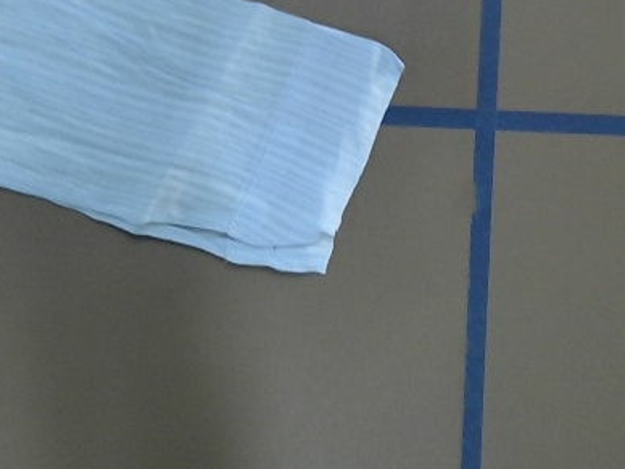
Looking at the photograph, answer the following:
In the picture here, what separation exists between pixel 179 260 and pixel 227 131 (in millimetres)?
67

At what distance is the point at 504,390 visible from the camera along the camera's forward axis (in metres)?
0.373

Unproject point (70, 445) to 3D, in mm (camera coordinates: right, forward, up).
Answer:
(-118, 364, -102)

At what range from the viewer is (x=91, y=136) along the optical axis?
0.357 m

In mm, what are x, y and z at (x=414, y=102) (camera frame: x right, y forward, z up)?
(50, 364, 65)

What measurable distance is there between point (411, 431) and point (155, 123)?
196mm

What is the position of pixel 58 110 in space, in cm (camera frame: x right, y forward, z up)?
(-12.2, 35.5, 6.0)

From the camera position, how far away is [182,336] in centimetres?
36.4

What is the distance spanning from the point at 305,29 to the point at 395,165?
0.079m

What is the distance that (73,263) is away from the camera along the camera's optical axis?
14.17 inches

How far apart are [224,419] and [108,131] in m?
0.151

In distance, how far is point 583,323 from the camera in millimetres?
373

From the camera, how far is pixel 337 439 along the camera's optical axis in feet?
1.214

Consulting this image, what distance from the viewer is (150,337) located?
14.31 inches

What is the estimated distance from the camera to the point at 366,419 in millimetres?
370

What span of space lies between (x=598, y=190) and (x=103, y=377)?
0.851ft

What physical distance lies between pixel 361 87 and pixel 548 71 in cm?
9.3

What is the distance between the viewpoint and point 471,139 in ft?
1.200
